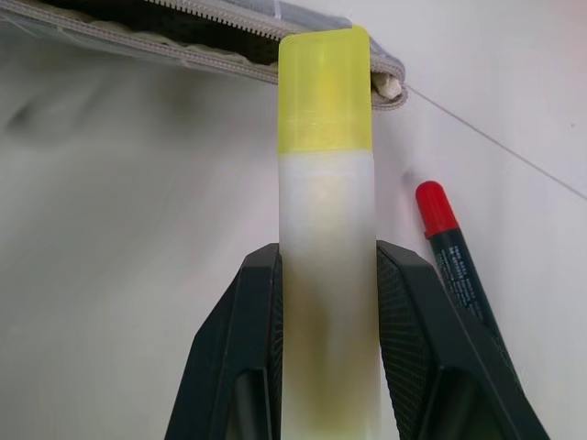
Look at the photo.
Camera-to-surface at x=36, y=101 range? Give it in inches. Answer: 7.4 inches
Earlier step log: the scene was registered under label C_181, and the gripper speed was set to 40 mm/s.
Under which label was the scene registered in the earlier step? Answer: C_181
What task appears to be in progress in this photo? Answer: Handling stationery with a gripper
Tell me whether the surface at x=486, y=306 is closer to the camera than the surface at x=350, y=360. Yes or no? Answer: no
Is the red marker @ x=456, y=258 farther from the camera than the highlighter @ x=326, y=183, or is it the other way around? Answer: the red marker
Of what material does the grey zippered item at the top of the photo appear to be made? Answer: It appears to be made of fabric.
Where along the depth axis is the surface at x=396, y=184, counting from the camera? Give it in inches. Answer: 9.0 inches
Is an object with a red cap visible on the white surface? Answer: Yes, an object with a red cap is visible on the white surface.
